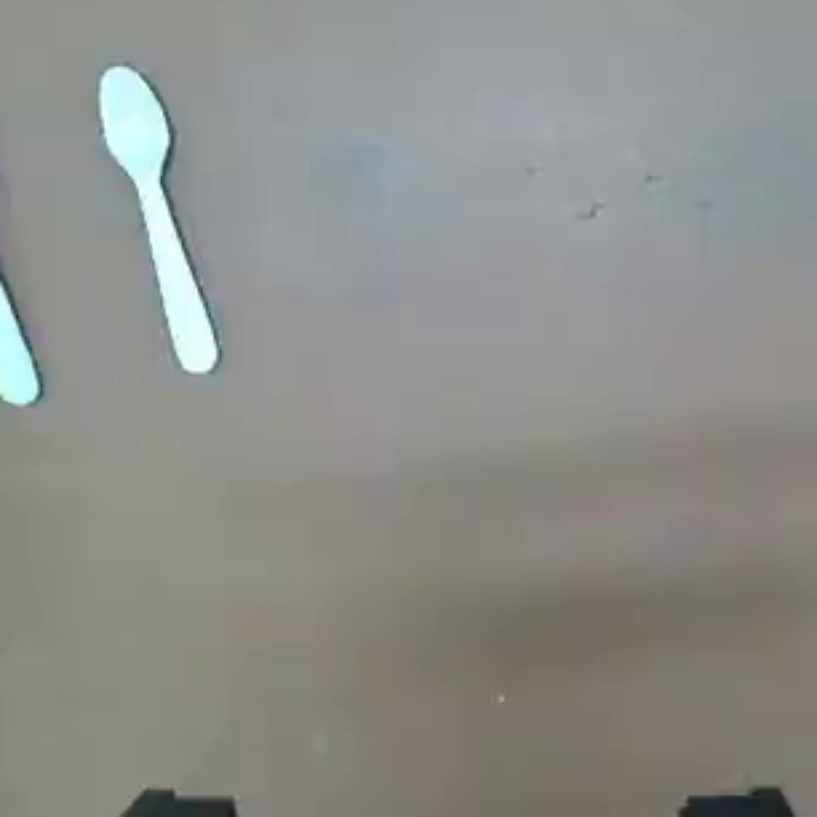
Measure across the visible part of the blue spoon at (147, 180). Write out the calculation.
Actual span ~ 15.8 cm
Edge pixels: (123, 68), (189, 373)
Apparent span = sqrt((189 - 123)**2 + (373 - 68)**2) = 312 px
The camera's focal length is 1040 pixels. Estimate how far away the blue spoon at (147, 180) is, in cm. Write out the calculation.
Depth = focal length * actual span / apparent span = 1040 * 15.8 / 312 = 52.7 cm
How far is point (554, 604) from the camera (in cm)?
57.7
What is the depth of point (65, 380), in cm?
56.0
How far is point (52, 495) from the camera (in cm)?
57.4
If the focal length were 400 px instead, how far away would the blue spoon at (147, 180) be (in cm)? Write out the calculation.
Depth = focal length * actual span / apparent span = 400 * 15.8 / 312 = 20.3 cm
